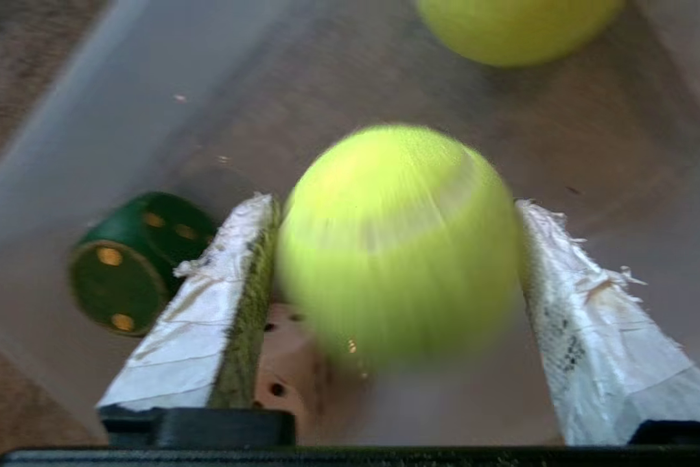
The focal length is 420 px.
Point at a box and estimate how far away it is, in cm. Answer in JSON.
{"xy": [39, 149], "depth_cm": 23.5}
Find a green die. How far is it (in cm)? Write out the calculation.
Pixel: (127, 260)
Edge pixels: (91, 319), (175, 195)
Apparent span = sqrt((175 - 91)^2 + (319 - 195)^2) = 150 px
Real span: about 6.6 cm
Distance from the camera = focal length * real span / apparent span = 420 * 6.6 / 150 = 18.5 cm
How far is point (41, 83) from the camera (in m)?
0.224
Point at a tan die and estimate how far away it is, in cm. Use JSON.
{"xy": [286, 370], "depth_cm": 18.9}
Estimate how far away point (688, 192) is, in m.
0.183
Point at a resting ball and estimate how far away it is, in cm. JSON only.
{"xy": [516, 29], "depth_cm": 13.3}
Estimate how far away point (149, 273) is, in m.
0.176
